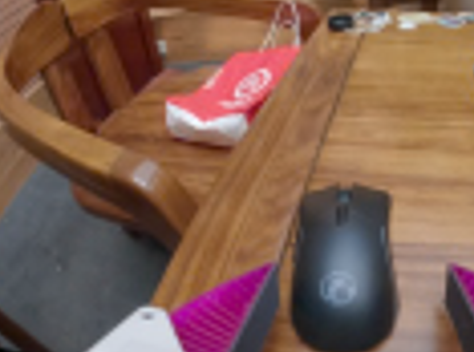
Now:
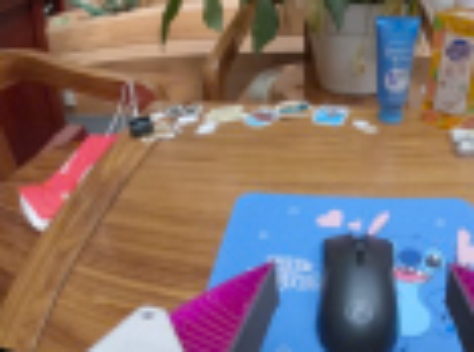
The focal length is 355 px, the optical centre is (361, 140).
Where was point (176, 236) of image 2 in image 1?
[437, 89]
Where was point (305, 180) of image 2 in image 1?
out of view
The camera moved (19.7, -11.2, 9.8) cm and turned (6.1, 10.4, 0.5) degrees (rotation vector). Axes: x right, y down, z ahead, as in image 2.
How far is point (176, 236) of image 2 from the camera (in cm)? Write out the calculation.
Same point in image 1: (437, 89)
Lens distortion: too large to triangulate
Depth: about 31.0 cm
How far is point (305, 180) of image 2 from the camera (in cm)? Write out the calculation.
Same point in image 1: out of view, so can't triangulate
Depth: about 40.4 cm
